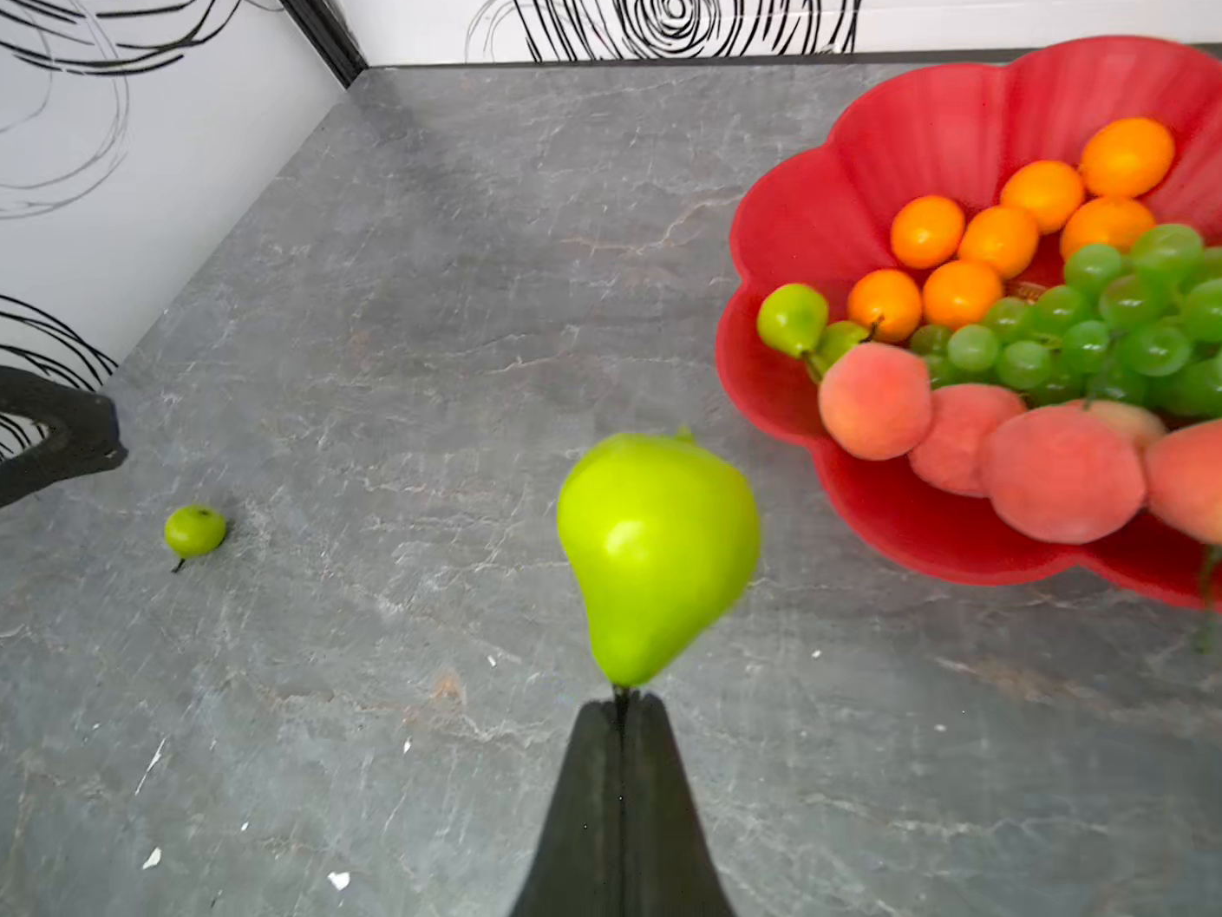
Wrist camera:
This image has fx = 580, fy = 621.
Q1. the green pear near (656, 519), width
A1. approximately 2.7cm

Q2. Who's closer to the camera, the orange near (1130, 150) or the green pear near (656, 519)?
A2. the green pear

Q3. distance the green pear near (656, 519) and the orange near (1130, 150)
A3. approximately 29.7cm

